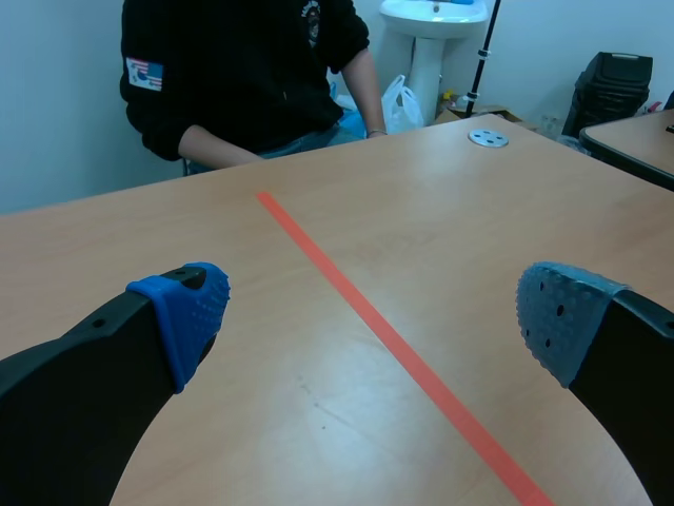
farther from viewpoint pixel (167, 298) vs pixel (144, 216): pixel (144, 216)
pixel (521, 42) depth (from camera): 233.6 cm
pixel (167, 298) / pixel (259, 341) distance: 30.1 cm
